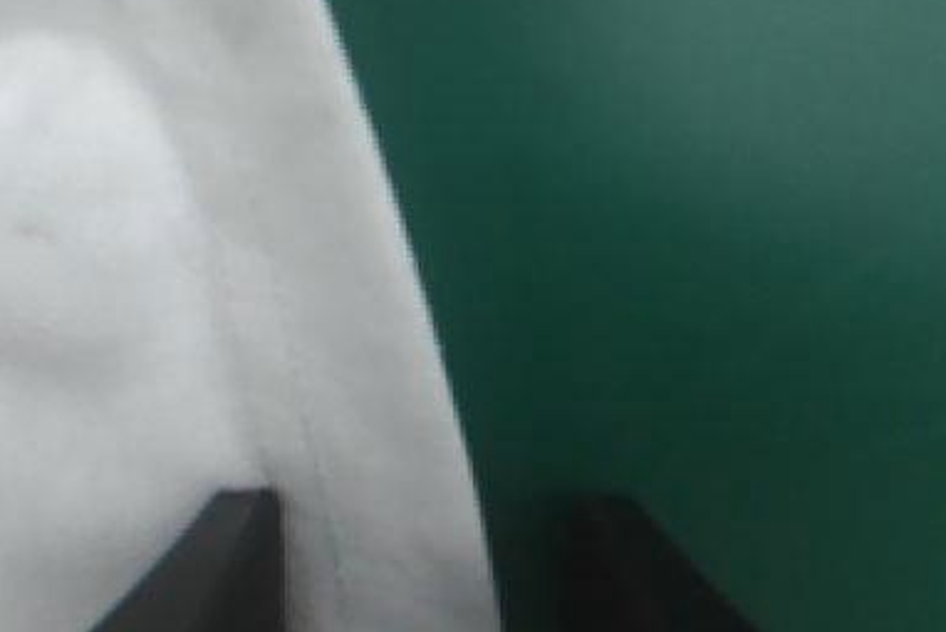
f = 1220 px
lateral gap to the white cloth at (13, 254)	Left 0.036 meters
